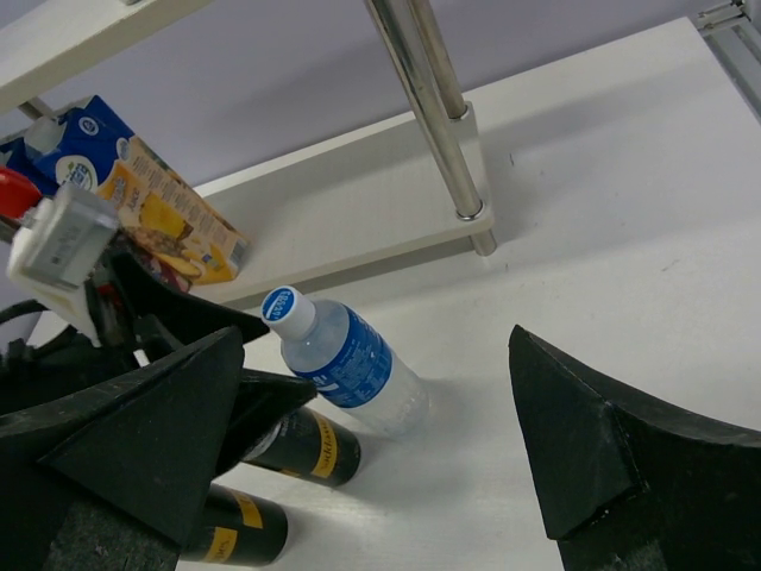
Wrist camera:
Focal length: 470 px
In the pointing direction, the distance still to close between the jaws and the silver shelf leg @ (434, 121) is 259 mm.
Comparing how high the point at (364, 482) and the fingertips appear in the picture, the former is lower.
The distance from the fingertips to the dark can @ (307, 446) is 251 mm.
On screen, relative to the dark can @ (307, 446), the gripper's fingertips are higher.
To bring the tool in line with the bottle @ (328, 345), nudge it left.
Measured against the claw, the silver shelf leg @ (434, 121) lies right.
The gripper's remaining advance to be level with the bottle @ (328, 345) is 90 mm.
